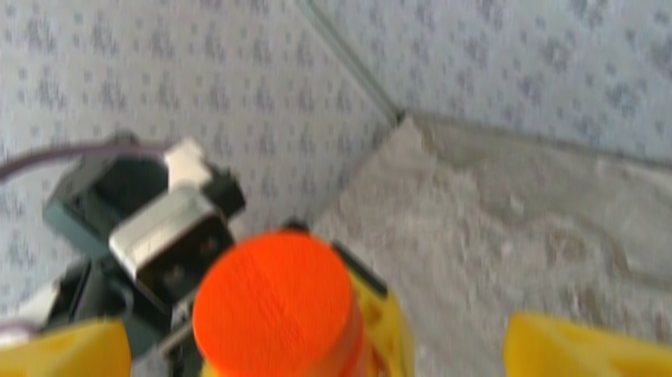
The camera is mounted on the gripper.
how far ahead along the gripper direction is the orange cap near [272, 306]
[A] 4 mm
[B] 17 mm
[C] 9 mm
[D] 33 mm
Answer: D
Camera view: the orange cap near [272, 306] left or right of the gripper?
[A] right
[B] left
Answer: B
